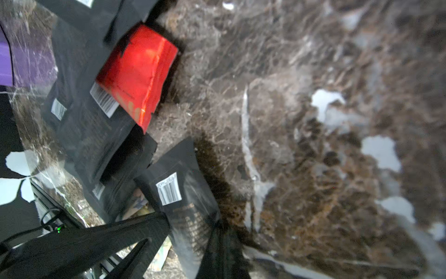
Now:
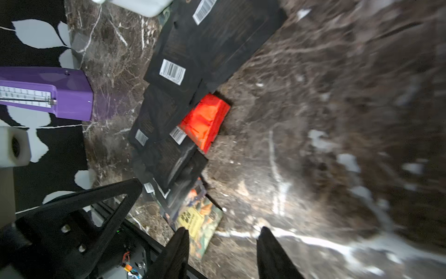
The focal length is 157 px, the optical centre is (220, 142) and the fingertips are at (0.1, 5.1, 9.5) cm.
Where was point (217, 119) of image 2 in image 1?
[159, 73]
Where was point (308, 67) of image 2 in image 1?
out of view
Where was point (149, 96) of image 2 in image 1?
[56, 38]
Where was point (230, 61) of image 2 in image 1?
out of view
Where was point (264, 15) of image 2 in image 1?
out of view
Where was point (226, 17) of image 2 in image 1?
out of view
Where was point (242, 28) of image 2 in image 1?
out of view
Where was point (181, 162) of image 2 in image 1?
[114, 145]
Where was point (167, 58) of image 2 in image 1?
out of view
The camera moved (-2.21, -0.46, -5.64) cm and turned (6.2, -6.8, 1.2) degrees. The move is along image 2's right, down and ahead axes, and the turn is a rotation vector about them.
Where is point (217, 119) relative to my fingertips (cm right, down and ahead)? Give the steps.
Match in image 1: (159, 73)
Lens distortion: small
Corrected for the turn = (159, 73) rotated by (-6.2, 6.8, -1.2) degrees = (180, 96)
Shift in x = 180 − 217 = -37 px
Pixels from centre = 180 − 220 = -40 px
Depth = (focal length × move right − pixels from centre × move ahead) ÷ shift = (157 × (-2.21) − (-40) × (-5.64)) ÷ (-37) = (-346.97 − 225.6) ÷ (-37) = -572.57 ÷ (-37) = 15.5 cm
Right of the camera = (x − centre x) × depth ÷ focal length = (217 − 220) × 15.5 ÷ 157 = -0.3 cm
Down from the camera = (y − centre y) × depth ÷ focal length = (119 − 142) × 15.5 ÷ 157 = -2.3 cm
From the fingertips = (right, down, depth) − fingertips = (-0.3, -2.3, 15.5) − (0.1, 5.1, 9.5) = (-0.4, -7.4, 6.0) cm
Between the fingers? no
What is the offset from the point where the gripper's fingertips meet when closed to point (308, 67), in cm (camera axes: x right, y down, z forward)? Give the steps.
Match in image 1: out of view, so can't triangulate
Depth ≈ 11.1 cm
Right of the camera ≈ 6.3 cm
Down from the camera ≈ -5.0 cm
From the fingertips = (right, down, depth) − fingertips = (6.3, -5.0, 11.1) − (0.1, 5.1, 9.5) = (6.2, -10.1, 1.6) cm
Between the fingers? no
